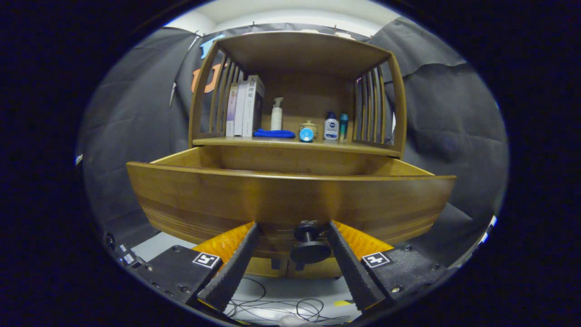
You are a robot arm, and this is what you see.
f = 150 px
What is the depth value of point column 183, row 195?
I'd estimate 5.2 in.
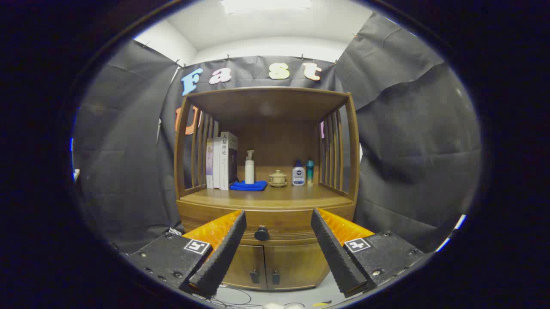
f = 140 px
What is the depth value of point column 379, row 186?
I'd estimate 28.9 in.
